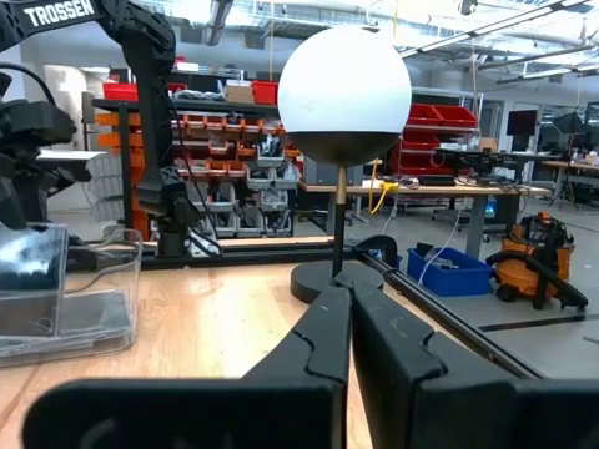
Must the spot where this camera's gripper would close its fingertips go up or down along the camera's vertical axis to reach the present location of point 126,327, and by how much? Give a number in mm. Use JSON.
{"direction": "down", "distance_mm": 105}

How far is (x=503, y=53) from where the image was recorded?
5021 millimetres

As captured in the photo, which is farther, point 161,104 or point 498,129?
point 498,129

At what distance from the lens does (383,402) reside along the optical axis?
0.076 meters

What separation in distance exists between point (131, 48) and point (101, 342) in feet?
1.454

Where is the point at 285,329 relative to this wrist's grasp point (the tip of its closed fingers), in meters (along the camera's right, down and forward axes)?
(-0.031, 0.118, 0.420)

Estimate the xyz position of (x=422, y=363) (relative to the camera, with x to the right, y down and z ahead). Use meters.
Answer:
(0.019, 0.022, 0.062)

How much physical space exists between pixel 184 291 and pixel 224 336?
16.2cm

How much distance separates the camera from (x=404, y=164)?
345.4 centimetres

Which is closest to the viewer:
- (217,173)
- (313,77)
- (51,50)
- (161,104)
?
(313,77)

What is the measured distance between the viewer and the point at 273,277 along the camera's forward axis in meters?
0.707

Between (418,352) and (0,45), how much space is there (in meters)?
0.582

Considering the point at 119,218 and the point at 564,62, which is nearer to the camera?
the point at 119,218

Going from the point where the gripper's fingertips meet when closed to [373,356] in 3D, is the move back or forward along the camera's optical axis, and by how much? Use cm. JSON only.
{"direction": "back", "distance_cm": 2.8}

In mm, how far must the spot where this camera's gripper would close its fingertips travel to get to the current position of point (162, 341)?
441

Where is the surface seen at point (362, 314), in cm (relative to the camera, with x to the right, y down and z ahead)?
(1.4, 1.9, 8.7)

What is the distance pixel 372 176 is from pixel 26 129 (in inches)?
86.84

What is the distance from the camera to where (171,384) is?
36 millimetres

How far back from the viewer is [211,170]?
7.449 ft

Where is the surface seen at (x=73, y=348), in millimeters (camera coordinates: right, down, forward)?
(-255, 140, 460)

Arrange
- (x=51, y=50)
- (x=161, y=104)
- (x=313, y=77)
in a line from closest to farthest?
1. (x=313, y=77)
2. (x=161, y=104)
3. (x=51, y=50)

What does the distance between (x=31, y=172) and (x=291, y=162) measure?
6.249 feet

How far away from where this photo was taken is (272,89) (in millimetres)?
2296

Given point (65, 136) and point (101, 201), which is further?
point (101, 201)

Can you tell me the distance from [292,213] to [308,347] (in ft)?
7.762

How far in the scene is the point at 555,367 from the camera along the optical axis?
6.116ft

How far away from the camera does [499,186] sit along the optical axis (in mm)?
2839
